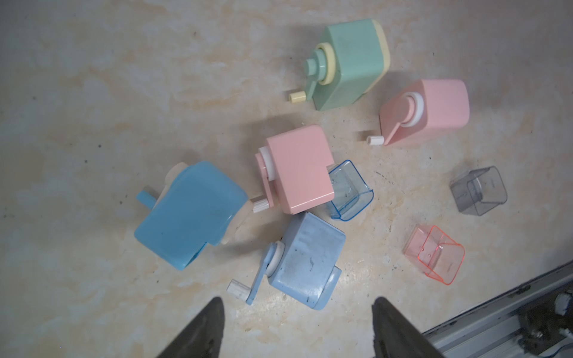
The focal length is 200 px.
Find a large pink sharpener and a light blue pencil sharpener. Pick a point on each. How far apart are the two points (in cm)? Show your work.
Large pink sharpener: at (295, 157), depth ≈ 19.2 cm
Light blue pencil sharpener: at (299, 269), depth ≈ 18.4 cm
Gap in the image plane ≈ 9.7 cm
Depth gap = 19.2 - 18.4 = 0.8 cm
Straight-line distance = sqrt(gap in the image plane^2 + depth gap^2) = sqrt(9.7^2 + 0.8^2) = 9.7 cm
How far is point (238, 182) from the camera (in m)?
0.23
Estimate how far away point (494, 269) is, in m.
0.32
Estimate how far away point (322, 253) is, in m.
0.19
